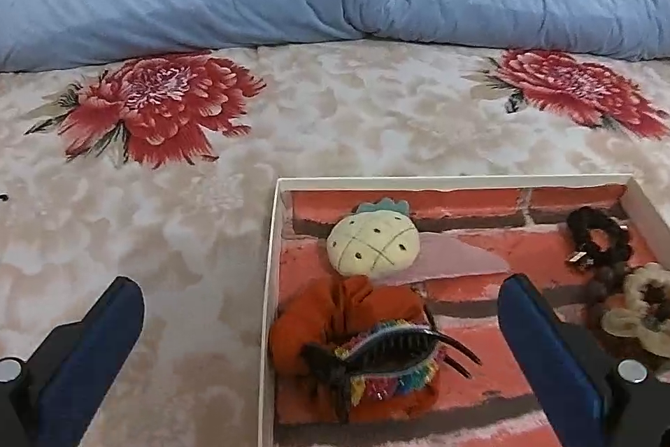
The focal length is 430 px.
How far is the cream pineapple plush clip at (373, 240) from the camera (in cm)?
27.7
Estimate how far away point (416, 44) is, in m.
0.636
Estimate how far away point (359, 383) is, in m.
0.185
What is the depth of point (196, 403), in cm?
21.0
